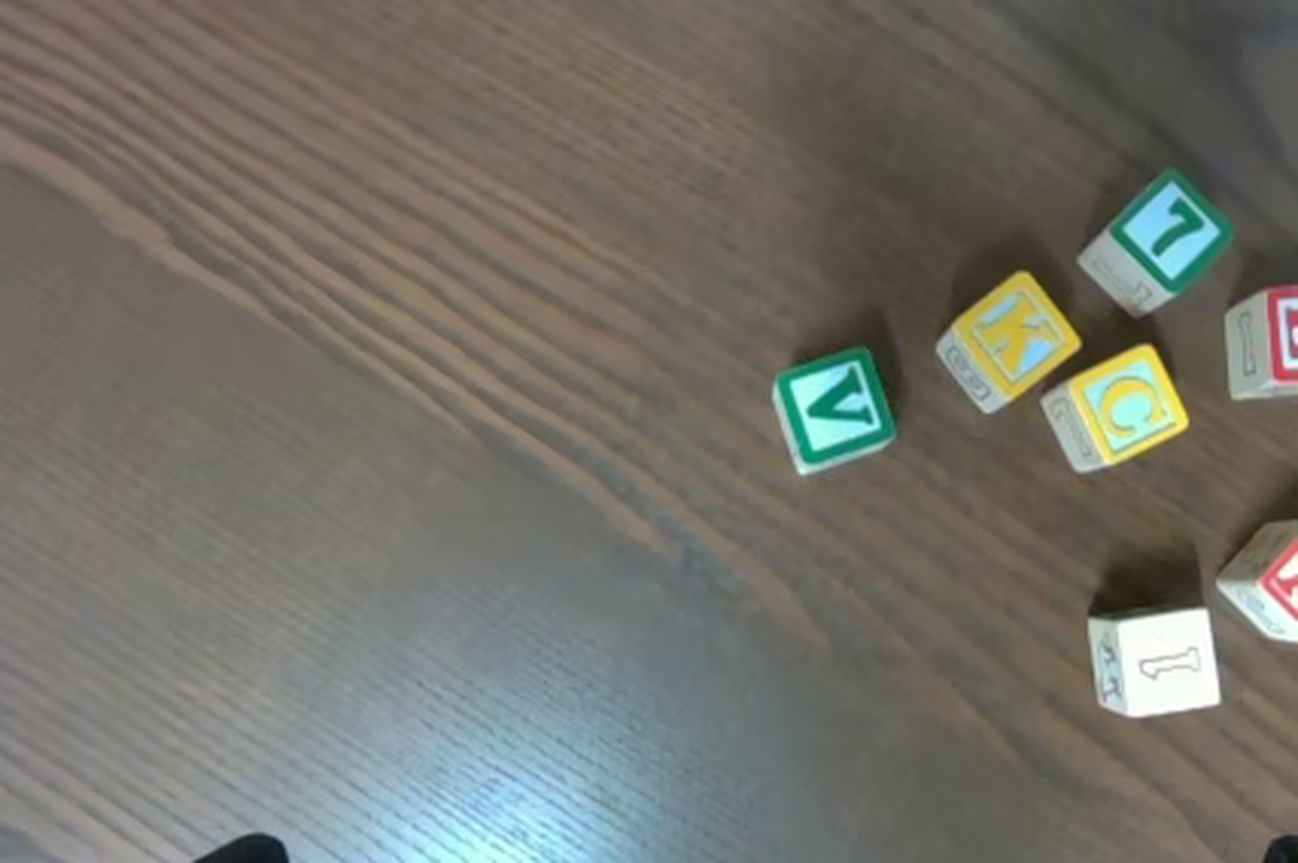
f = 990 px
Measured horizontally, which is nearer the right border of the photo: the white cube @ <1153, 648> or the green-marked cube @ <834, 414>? The white cube
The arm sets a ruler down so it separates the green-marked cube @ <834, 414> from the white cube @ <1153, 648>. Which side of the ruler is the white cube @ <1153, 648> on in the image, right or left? Right
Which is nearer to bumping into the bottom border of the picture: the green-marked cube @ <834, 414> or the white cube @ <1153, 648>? The white cube
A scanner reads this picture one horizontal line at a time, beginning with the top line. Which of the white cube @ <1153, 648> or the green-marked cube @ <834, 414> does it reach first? The green-marked cube
